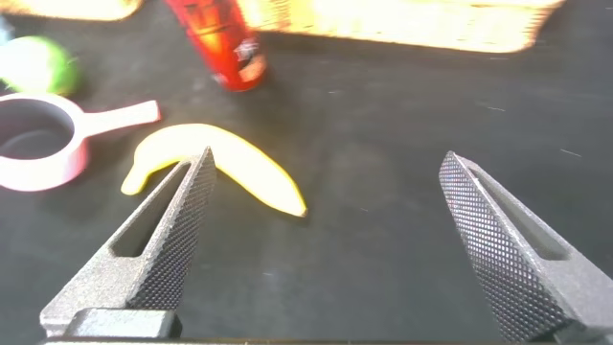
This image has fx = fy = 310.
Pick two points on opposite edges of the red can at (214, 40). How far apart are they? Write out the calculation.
True span ≈ 5.2 cm
Edges: (198, 51), (244, 22)
Span in pixels = √((244 - 198)² + (51 - 22)²) = 54 px
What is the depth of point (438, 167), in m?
0.30
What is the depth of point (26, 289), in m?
0.31
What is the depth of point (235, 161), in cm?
29.9
